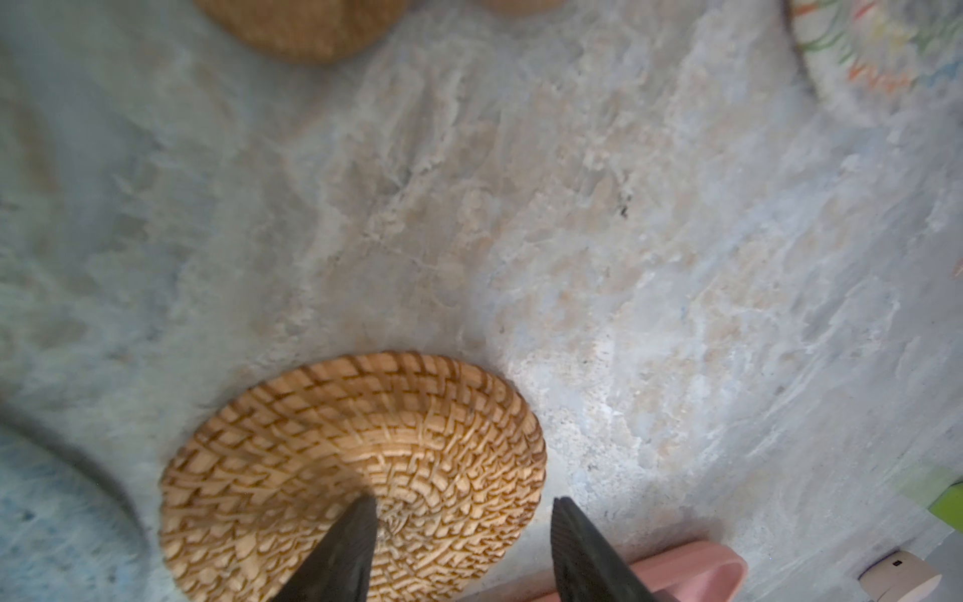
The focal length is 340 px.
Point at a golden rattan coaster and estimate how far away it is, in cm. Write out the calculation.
Location: (354, 458)
Edges: (163, 476), (545, 476)
Size in pixels = 545 − 163 = 382 px
Physical size ≈ 10.4 cm
Depth = focal length × physical size ÷ size in pixels = 340 × 10.4 ÷ 382 = 9.3 cm
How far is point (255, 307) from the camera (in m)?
0.071
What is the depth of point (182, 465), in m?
0.077
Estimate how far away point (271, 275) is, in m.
0.069
